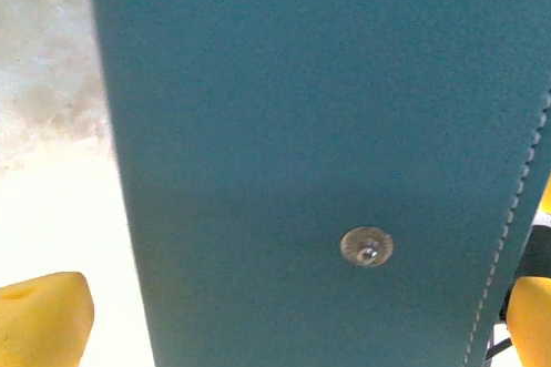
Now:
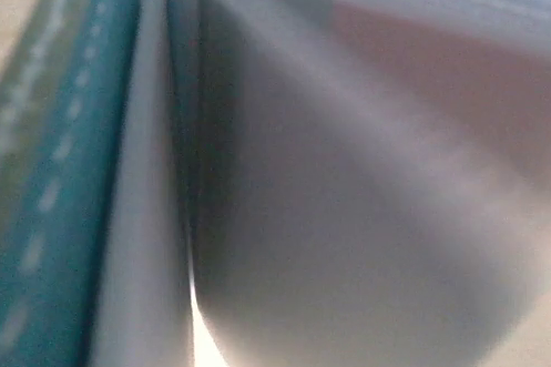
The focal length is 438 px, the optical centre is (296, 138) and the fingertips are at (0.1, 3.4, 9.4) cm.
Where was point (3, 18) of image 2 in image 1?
[51, 29]
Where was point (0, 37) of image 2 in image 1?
[49, 47]
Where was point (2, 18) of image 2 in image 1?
[50, 29]
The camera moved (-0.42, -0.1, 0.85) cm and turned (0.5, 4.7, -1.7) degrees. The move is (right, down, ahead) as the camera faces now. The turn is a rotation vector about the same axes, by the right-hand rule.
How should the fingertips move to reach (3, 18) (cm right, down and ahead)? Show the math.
Same point in image 1: (51, 29)
Lens distortion: small
With the camera's turn undone = (51, 29) rotated by (-0.5, -4.7, 1.7) degrees = (6, 19)
Shift in x = 6 - 3 = 3 px, too small to triangulate
Depth by eye ≈ 24.3 cm
Right of the camera ≈ -16.5 cm
Down from the camera ≈ -6.8 cm
Offset = (right, down, depth) - fingertips = (-16.5, -6.8, 24.3) - (0.1, 3.4, 9.4) = (-16.6, -10.2, 14.9) cm
Would the fingertips close on that exact spot? no
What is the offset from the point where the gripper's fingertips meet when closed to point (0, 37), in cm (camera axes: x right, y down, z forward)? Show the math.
Same point in image 1: (49, 47)
Lens distortion: small
With the camera's turn undone = (49, 47) rotated by (-0.5, -4.7, 1.7) degrees = (3, 38)
Shift in x = 3 - 0 = 3 px, too small to triangulate
Depth by eye ≈ 23.7 cm
Right of the camera ≈ -16.3 cm
Down from the camera ≈ -5.6 cm
Offset = (right, down, depth) - fingertips = (-16.3, -5.6, 23.7) - (0.1, 3.4, 9.4) = (-16.4, -9.0, 14.3) cm
Would the fingertips close on that exact spot? no
